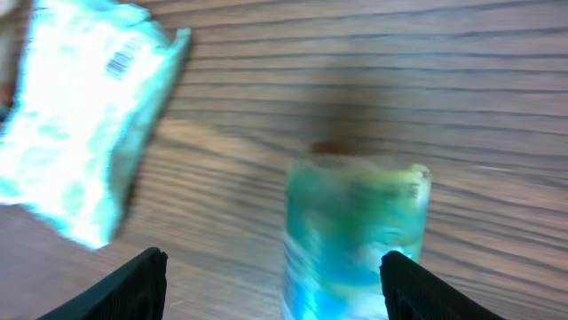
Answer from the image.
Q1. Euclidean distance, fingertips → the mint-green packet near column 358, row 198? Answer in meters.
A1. 0.037m

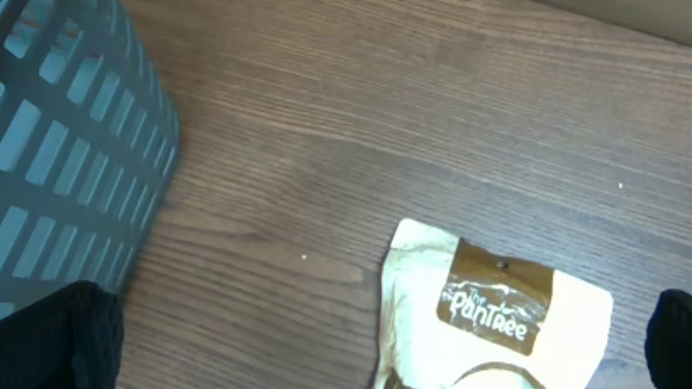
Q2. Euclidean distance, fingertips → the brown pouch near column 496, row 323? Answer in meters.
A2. 0.289m

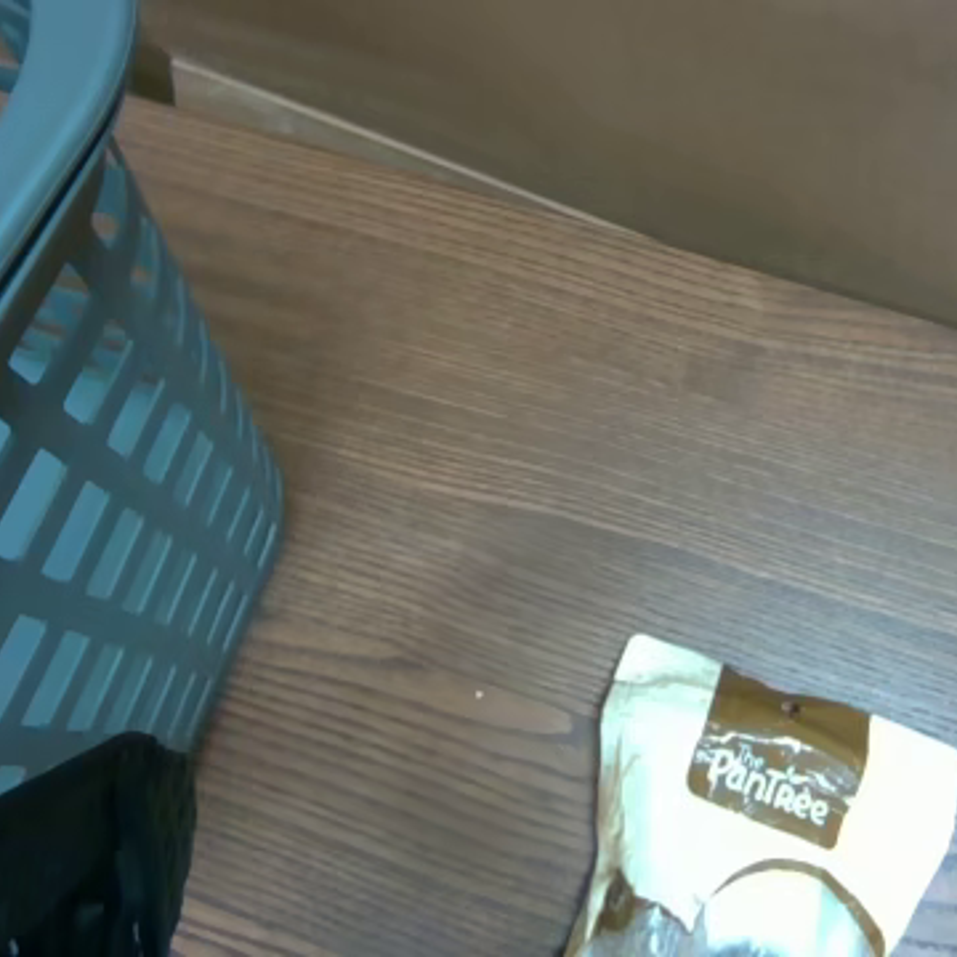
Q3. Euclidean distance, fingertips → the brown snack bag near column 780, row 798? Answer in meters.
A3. 0.289m

